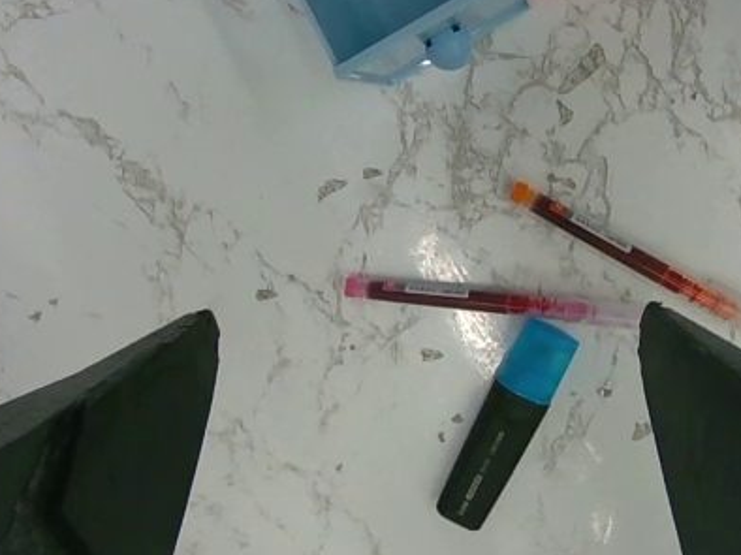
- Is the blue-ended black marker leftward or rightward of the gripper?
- right
